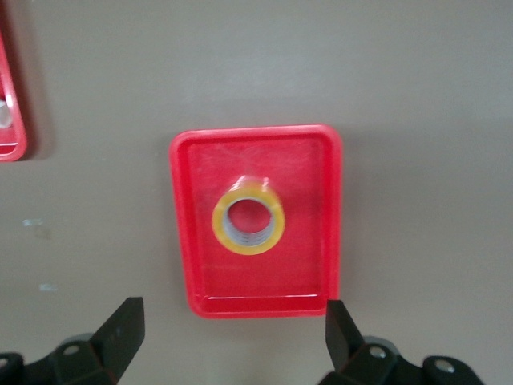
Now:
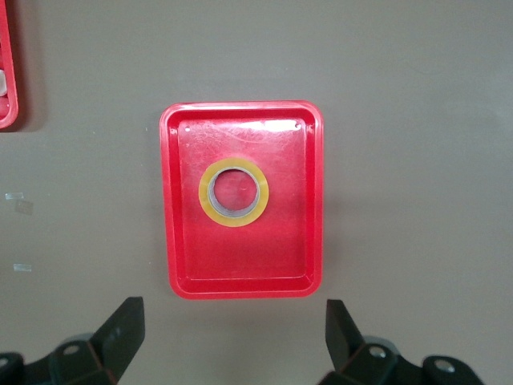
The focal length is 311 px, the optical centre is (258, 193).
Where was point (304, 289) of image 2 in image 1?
[321, 309]
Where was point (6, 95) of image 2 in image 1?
[12, 127]
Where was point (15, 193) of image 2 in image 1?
[33, 219]
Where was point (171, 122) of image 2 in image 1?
[182, 148]
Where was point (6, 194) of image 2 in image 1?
[25, 220]
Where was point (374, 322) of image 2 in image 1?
[390, 336]
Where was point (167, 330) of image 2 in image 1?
[189, 342]
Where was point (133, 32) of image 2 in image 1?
[135, 52]
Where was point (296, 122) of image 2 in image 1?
[312, 144]
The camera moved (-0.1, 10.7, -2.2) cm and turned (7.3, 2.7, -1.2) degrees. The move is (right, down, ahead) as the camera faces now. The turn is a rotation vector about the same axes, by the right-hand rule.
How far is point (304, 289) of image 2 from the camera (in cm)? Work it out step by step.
Same point in image 1: (321, 309)
Lens distortion: small
With the camera's turn undone = (321, 309) rotated by (-7.3, -2.7, 1.2) degrees = (306, 357)
Shift in y = 357 - 289 = 68 px
Pixels from centre = 357 - 193 = 164 px
Depth = (focal length * move down - pixels from centre * move ahead) / shift = (311 * 10.7 - 164 * (-2.2)) / 68 = (3327.7 - (-360.8)) / 68 = 3688.5 / 68 = 54.2 cm
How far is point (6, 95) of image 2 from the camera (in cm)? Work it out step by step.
Same point in image 1: (12, 127)
Lens distortion: small
With the camera's turn undone = (12, 127) rotated by (-7.3, -2.7, 1.2) degrees = (-6, 160)
Shift in y = 160 - 95 = 65 px
Pixels from centre = 160 - 193 = -33 px
Depth = (focal length * move down - pixels from centre * move ahead) / shift = (311 * 10.7 - (-33) * (-2.2)) / 65 = (3327.7 - 72.6) / 65 = 3255.1 / 65 = 50.1 cm
